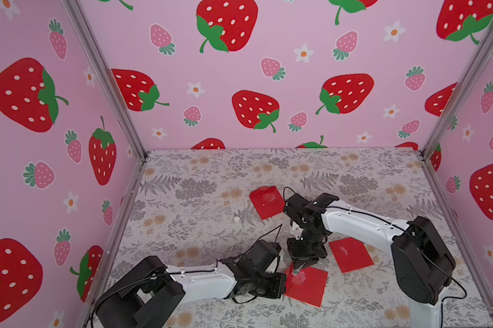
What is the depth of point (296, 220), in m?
0.768
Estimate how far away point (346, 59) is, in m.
0.973
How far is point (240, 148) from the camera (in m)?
1.249
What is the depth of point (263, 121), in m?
1.164
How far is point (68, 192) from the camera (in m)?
0.828
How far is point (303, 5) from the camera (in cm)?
85.2
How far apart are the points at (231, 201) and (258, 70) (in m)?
0.464
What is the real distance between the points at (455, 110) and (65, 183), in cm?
125.9
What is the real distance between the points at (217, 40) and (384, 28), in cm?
51.0
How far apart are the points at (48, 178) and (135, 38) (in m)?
0.478
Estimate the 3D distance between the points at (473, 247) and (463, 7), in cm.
74.2
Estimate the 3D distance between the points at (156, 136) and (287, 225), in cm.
63.9
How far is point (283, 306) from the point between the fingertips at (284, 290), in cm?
4.3
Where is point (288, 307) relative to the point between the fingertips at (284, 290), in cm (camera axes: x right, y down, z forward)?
0.8, 4.0, -2.2
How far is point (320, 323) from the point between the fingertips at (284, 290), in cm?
13.0
